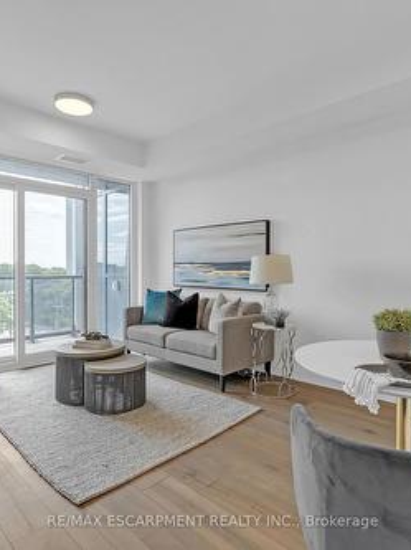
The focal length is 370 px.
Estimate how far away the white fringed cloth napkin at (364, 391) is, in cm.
115.4
